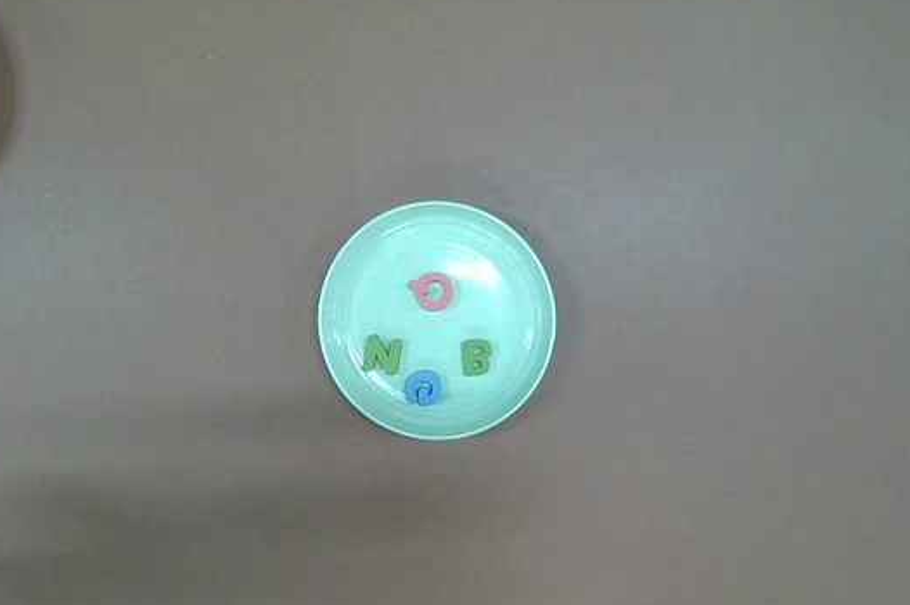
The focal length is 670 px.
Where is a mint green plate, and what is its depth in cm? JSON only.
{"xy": [436, 299], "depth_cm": 57.6}
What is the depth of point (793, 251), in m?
0.568
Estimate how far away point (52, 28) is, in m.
0.553
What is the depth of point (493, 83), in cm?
55.3
